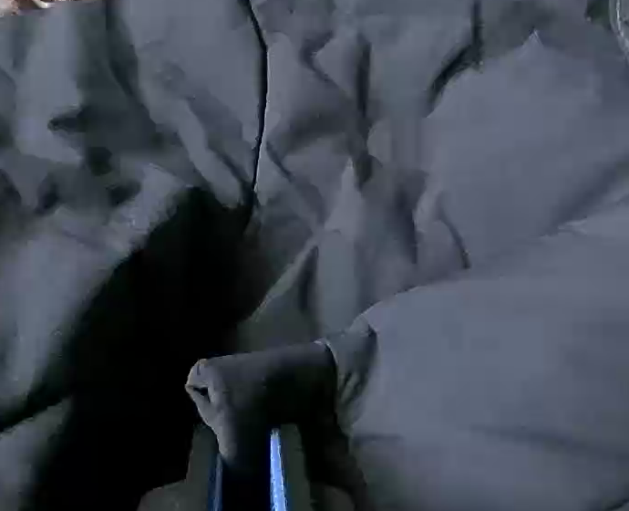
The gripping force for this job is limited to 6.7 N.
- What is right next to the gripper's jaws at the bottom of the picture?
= A bunched, folded part of the dark fabric is between and just above the gripper's jaws.
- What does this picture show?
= It shows a gripper at a bunched-up fold of a large, dark, padded fabric item that looks like a jacket.
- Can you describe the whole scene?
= A large, dark grey-blue padded item, apparently a jacket, fills nearly the whole view with wrinkles and puffy folds. At the bottom, a gripper's jaws are around a bunched part of the fabric, with a bluish strip showing on them. A deep black shadow lies to the left of the gripper.
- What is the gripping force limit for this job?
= 6.7 N
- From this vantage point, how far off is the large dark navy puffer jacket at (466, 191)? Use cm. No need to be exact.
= 19
